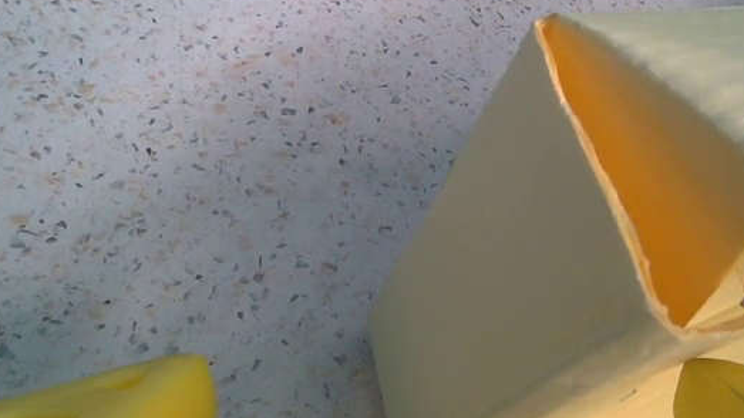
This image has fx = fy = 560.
How much should the claw move across and up or down to aim at the paper box located at (660, 168) in meters? A rough figure will do.

It needs 0.02 metres to the right and 0.05 metres up.

